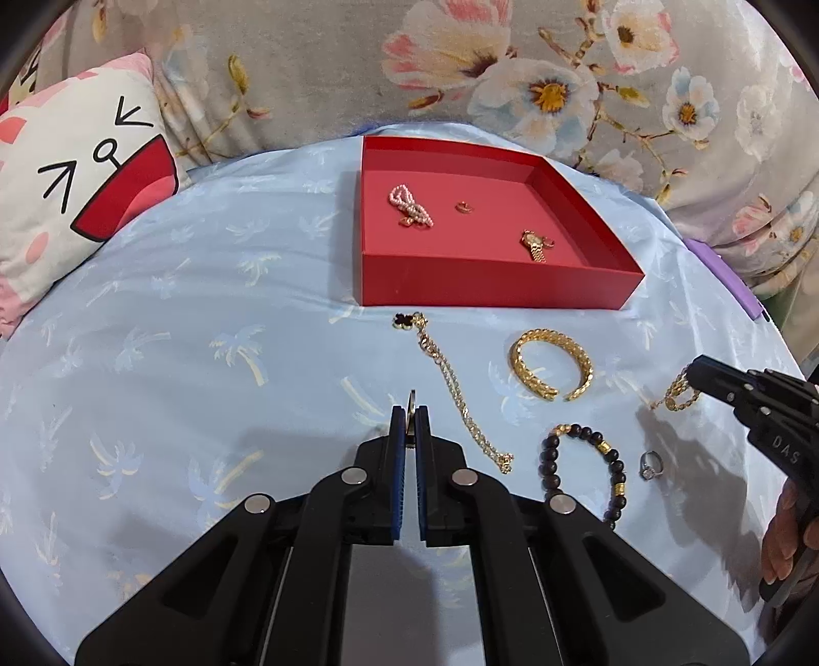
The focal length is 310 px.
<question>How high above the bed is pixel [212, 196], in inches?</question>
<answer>0.8 inches</answer>
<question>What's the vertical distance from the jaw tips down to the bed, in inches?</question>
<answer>1.1 inches</answer>
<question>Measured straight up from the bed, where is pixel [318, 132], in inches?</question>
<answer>2.2 inches</answer>
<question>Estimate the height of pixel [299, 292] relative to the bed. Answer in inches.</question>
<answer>0.0 inches</answer>
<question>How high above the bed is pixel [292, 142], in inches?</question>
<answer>1.6 inches</answer>
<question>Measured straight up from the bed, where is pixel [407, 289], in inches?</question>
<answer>0.7 inches</answer>
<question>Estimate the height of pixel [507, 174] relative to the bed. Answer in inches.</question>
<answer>1.6 inches</answer>
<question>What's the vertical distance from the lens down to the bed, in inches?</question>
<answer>5.8 inches</answer>
